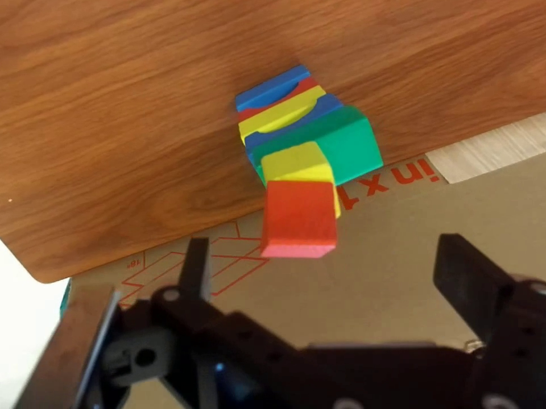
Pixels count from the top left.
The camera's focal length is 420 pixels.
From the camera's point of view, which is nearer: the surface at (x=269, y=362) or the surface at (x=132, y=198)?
the surface at (x=269, y=362)
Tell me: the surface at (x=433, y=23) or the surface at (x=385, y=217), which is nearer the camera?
the surface at (x=433, y=23)
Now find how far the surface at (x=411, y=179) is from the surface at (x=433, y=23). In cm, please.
about 13.6 cm
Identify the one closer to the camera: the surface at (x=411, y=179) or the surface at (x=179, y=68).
the surface at (x=179, y=68)
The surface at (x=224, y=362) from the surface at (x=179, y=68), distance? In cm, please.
about 27.7 cm
